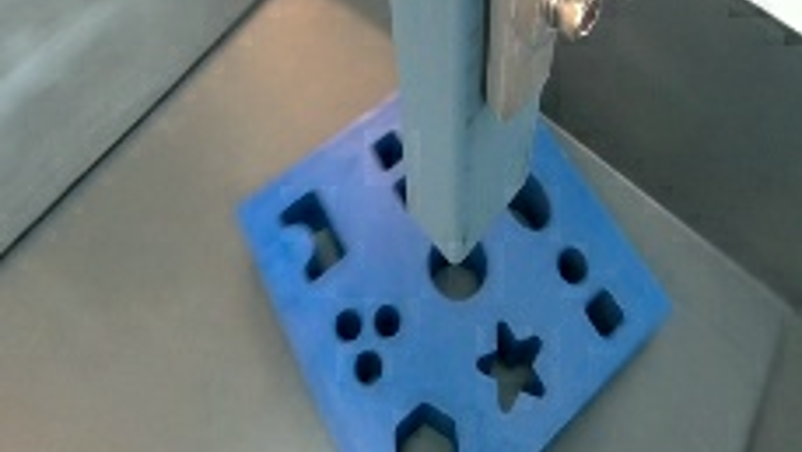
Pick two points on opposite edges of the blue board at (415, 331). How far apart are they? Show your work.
Physical size ~ 22.8 cm
Opposite edges: (315, 403), (598, 203)
Size in the image = sqrt((598 - 315)**2 + (403 - 203)**2) = 347 px
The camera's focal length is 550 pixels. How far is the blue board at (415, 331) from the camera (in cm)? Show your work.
Distance = focal length * physical size / size in the image = 550 * 22.8 / 347 = 36.1 cm
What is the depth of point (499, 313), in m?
0.38
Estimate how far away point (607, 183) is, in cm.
47.8
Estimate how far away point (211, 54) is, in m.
0.53
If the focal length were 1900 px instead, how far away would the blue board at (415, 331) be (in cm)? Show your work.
Distance = focal length * physical size / size in the image = 1900 * 22.8 / 347 = 124.8 cm
